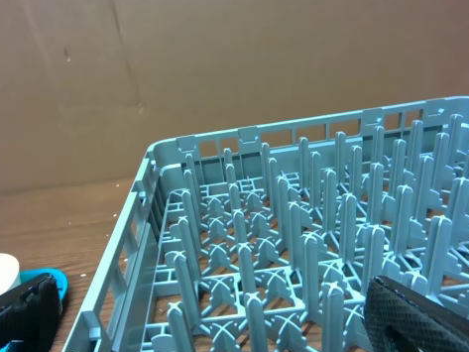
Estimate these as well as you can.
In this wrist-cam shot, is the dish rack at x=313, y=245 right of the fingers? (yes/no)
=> Yes.
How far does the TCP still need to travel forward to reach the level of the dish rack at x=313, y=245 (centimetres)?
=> About 13.6 cm.
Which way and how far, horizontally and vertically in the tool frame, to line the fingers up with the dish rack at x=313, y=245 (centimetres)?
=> Right: 8.0 cm, down: 8.5 cm.
